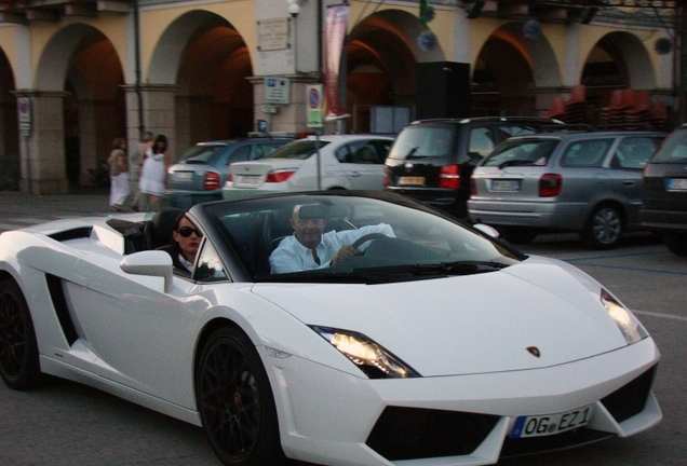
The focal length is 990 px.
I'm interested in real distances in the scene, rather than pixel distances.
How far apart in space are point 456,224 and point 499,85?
2763 centimetres

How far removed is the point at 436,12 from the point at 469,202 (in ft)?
43.3

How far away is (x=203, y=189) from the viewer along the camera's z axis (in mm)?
17781

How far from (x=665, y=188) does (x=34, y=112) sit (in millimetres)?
23894

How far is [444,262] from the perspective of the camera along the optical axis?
4.55 metres

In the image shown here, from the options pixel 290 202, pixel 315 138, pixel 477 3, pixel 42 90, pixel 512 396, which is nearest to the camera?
pixel 512 396

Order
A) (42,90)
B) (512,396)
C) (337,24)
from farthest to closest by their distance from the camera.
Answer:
(42,90) → (337,24) → (512,396)

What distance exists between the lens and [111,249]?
530 cm

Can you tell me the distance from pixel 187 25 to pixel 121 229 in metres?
21.8

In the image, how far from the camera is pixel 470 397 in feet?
11.5

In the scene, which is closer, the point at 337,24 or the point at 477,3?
the point at 337,24

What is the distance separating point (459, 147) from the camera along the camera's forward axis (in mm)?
14375

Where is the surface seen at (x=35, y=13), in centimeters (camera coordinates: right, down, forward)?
(-900, -642, 2881)

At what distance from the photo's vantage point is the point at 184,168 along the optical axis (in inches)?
722

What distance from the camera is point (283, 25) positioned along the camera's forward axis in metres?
23.3

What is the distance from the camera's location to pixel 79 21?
28469 mm

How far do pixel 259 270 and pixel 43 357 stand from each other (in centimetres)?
180

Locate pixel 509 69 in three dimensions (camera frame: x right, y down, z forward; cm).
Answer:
(526, -519, 3133)

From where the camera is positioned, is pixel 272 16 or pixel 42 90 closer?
pixel 272 16

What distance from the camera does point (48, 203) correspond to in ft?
88.0

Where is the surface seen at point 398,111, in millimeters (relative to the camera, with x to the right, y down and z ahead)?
(1394, -3106, 25234)

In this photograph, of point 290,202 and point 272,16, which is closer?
point 290,202

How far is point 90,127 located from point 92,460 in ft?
102
